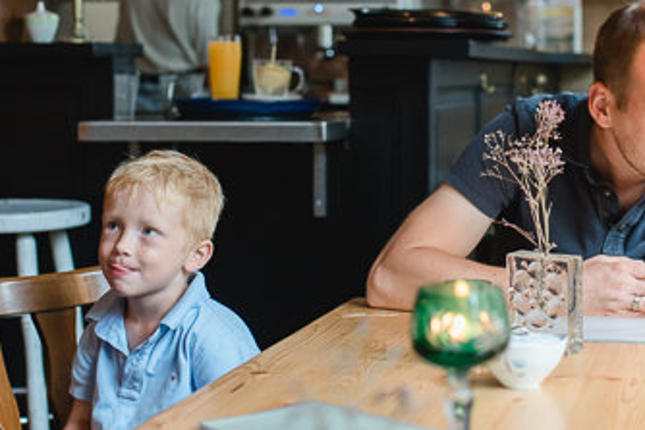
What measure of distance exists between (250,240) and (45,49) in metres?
0.96

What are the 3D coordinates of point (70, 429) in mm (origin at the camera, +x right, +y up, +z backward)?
(-448, -382, -2408)

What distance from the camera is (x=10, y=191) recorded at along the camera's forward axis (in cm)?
447

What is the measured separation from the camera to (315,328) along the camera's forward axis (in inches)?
89.5

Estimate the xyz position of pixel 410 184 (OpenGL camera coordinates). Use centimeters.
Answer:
(27, 9, -387)

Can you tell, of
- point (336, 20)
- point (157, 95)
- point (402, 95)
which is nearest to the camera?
point (402, 95)

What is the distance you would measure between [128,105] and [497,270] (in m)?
2.35

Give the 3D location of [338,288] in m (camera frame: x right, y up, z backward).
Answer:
(0.05, -0.23, -4.01)

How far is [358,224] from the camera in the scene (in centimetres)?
396

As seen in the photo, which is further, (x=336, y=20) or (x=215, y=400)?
(x=336, y=20)

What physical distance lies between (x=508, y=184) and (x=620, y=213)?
242 mm

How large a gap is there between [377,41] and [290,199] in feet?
1.92

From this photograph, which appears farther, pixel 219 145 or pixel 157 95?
pixel 157 95

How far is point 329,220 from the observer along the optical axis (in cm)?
402

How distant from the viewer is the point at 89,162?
4373 mm

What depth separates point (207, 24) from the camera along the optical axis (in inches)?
276

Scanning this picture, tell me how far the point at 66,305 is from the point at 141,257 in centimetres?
16

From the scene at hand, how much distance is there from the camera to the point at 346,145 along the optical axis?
3.95m

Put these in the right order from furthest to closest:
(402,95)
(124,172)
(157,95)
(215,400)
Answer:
(157,95)
(402,95)
(124,172)
(215,400)

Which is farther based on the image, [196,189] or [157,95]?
[157,95]

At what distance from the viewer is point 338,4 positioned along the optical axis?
22.7ft

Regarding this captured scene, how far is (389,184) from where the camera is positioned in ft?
12.8

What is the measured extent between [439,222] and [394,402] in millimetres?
883
